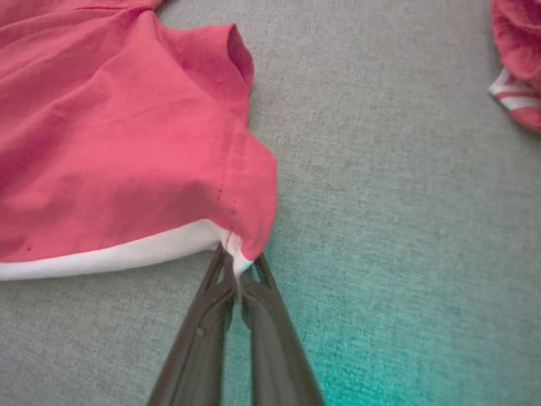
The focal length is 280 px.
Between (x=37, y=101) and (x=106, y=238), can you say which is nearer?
(x=106, y=238)

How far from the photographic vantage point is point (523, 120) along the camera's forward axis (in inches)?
5.21

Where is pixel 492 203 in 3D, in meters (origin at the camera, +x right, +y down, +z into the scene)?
(0.088, 0.001, 0.120)

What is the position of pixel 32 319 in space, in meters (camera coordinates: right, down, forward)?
(-0.099, 0.048, 0.099)

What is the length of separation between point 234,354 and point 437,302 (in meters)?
0.075

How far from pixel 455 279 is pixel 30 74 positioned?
21.5 cm

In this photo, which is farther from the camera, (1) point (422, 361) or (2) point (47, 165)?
(2) point (47, 165)

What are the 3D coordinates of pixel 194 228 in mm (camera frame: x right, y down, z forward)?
(-28, 10, 101)

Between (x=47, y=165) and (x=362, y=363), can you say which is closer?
(x=362, y=363)

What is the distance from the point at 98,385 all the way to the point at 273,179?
10.1 cm

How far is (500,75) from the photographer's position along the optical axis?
152mm

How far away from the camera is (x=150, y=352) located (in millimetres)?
95

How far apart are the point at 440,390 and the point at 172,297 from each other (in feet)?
0.322

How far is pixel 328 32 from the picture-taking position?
0.171 m

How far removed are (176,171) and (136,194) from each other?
18mm

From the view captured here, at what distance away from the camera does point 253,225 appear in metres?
0.090

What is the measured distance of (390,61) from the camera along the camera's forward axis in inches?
6.24

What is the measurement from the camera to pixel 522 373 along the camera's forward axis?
9.4 cm

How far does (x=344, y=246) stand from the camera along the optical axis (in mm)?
111

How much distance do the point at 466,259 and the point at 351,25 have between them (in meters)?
0.143

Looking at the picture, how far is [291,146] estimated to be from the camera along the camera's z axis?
0.131m
